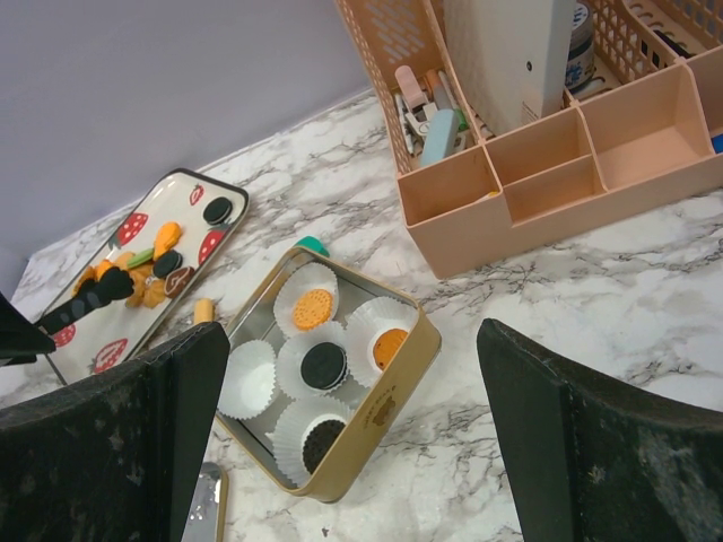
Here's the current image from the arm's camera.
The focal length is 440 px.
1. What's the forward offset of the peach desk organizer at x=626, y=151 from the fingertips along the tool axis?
Estimated 25.6 cm.
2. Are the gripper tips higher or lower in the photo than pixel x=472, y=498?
The gripper tips are higher in the photo.
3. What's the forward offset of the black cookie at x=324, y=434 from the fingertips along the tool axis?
Estimated 6.3 cm.
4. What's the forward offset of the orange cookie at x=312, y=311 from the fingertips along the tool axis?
Estimated 18.8 cm.
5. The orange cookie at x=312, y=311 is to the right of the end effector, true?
No.
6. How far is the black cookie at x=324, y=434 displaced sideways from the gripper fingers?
From here, 2.9 cm left.
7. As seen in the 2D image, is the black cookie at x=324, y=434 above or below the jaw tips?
In the 2D image, the black cookie at x=324, y=434 is below the jaw tips.
